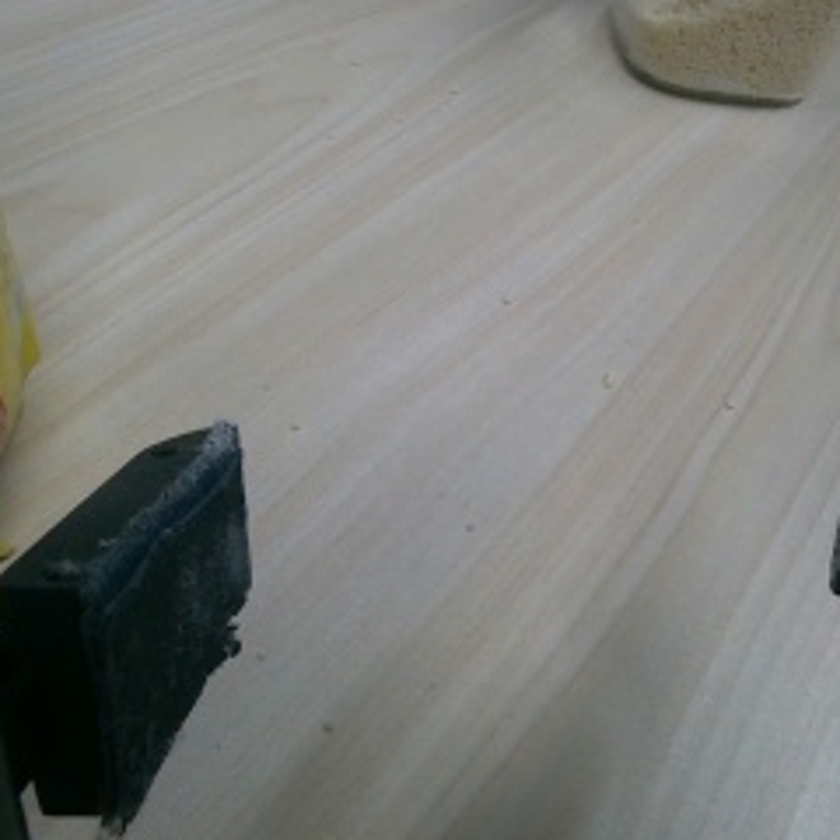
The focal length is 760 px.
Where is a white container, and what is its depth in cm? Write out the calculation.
Location: (708, 47)
Edge pixels: (621, 52), (827, 52)
Span in pixels = 827 - 621 = 206 px
Real span: about 6.8 cm
Distance from the camera = focal length * real span / span in pixels = 760 * 6.8 / 206 = 25.1 cm
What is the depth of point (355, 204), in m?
0.208
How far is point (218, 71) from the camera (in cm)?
24.0
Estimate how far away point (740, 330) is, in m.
0.196
